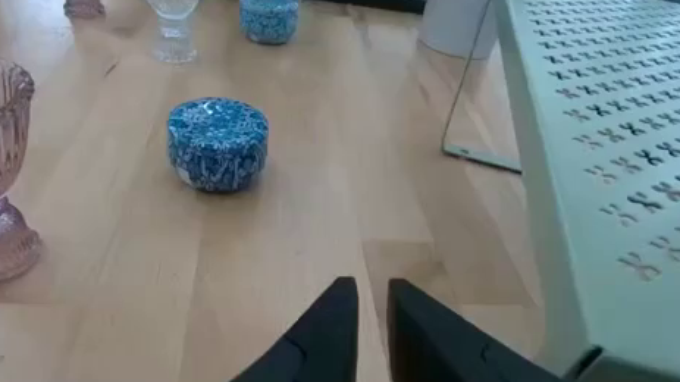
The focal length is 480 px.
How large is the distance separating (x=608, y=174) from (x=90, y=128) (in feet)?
1.065

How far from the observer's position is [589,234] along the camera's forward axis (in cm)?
9.9

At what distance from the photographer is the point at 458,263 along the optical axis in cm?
28.3

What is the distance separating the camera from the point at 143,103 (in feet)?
1.214

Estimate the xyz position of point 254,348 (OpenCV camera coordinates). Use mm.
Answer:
(-39, 72, 212)

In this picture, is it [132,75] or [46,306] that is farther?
[132,75]

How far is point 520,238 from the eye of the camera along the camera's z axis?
0.313 metres

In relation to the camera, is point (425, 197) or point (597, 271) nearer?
point (597, 271)

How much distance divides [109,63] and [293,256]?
0.271m

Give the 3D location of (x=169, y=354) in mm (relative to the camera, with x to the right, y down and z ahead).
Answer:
(-74, 71, 202)

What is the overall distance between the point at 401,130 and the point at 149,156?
0.665ft

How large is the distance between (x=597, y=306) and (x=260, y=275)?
0.187 m

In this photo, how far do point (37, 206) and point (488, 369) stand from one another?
27.4 centimetres

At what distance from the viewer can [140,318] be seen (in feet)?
0.704

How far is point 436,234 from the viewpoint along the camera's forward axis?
0.988 feet

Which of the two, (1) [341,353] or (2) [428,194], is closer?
(1) [341,353]

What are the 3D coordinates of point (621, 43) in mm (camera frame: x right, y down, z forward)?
(121, -63, 209)

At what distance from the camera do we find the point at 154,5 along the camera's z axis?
41.1 cm

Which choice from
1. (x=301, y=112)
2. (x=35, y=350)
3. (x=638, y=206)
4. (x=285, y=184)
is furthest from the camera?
(x=301, y=112)

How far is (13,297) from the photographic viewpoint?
212 millimetres

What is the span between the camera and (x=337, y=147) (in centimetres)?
36.5

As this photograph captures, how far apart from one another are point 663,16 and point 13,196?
378mm

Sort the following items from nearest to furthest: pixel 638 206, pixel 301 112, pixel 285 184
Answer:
1. pixel 638 206
2. pixel 285 184
3. pixel 301 112
